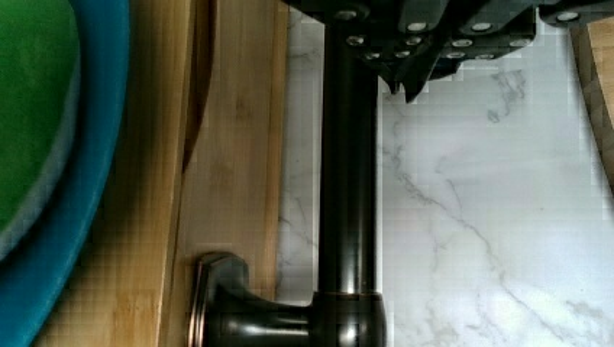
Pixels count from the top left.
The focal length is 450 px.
I need the actual distance from pixel 115,323 to pixel 452,193, not the on-screen one. Measure in centimetres.
Approx. 18 cm.
Pixel 80,142 — depth in centimetres?
Approx. 11 cm.
What depth would a depth sensor at the camera report for pixel 452,193 in centimetres?
Approx. 24 cm.
For my depth test, please say which of pixel 115,323 and pixel 588,308 is the farther object.
Pixel 588,308.
Not the pixel distance, the real one: how far is pixel 536,252 from pixel 526,48 in centimetres?
Approx. 11 cm.
how far away is pixel 307,159 from the camera in this shot
Measure in centimetres.
Approx. 25 cm.
Camera distance of pixel 536,252 in centimetres?
Approx. 23 cm.
Give me the range from the camera to pixel 526,48. Measure in centimetres.
Approx. 25 cm.
